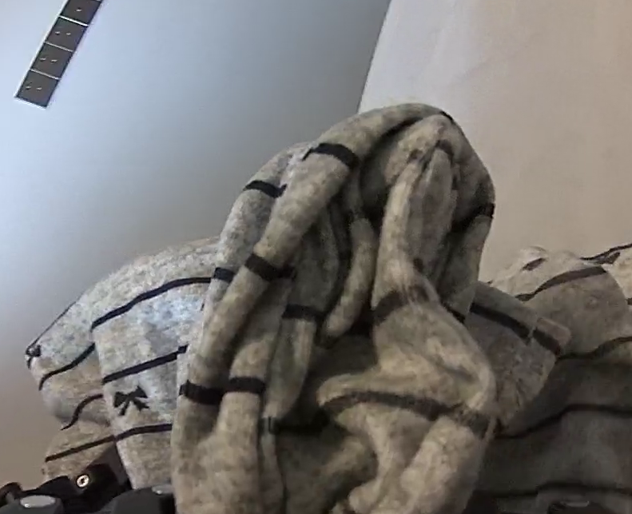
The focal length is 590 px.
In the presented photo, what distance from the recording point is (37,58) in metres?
1.38

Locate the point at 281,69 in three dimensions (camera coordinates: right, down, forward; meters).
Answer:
(-0.093, -0.520, 1.619)

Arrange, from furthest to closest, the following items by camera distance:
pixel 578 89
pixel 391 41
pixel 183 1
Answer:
1. pixel 183 1
2. pixel 391 41
3. pixel 578 89

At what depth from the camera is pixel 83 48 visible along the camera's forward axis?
1425 millimetres

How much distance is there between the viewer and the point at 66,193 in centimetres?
138.9

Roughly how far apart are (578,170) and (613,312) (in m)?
0.26

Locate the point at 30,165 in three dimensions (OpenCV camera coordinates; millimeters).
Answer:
(-697, -238, 1360)

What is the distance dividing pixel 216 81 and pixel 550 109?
4.077ft

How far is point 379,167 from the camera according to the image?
0.321 feet

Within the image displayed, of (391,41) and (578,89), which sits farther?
(391,41)

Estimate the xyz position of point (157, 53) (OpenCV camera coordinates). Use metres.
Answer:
(-0.414, -0.543, 1.496)

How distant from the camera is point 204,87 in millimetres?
1536

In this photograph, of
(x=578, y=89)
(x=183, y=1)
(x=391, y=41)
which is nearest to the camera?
(x=578, y=89)

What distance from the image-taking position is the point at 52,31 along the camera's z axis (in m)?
1.39

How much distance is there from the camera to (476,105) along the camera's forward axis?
1.803 feet

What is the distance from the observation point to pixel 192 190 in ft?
4.94

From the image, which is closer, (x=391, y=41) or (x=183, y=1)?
(x=391, y=41)

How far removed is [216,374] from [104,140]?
1.48 m

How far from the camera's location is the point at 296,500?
0.08 metres

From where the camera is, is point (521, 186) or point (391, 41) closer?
point (521, 186)

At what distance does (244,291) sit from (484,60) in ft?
1.80

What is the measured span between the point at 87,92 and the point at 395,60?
37.34 inches

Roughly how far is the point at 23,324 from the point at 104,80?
0.65 metres
